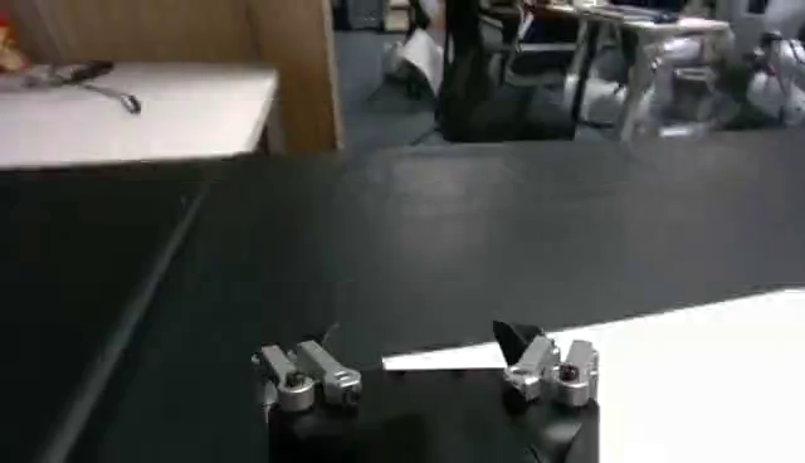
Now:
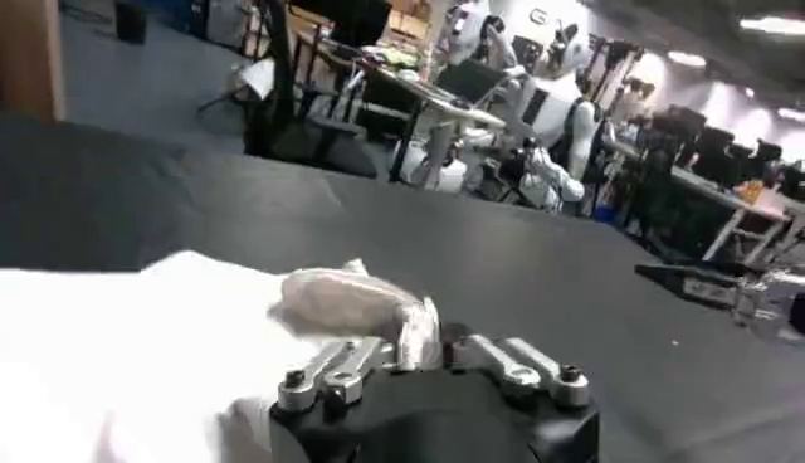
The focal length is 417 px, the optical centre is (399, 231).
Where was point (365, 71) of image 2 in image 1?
[534, 13]
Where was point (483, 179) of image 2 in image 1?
[676, 95]
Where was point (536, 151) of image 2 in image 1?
[784, 46]
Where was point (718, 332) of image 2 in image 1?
out of view
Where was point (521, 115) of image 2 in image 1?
[744, 5]
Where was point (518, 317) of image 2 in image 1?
out of view
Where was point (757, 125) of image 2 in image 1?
out of view
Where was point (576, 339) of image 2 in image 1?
out of view
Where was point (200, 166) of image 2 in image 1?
[531, 162]
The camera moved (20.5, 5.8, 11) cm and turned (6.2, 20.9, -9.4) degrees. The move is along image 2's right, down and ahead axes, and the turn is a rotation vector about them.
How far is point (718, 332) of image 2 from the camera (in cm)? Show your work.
Same point in image 1: out of view, so can't triangulate
Depth by eye ≈ 53.6 cm
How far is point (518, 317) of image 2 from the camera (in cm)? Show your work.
Same point in image 1: out of view, so can't triangulate
Depth by eye ≈ 41.8 cm
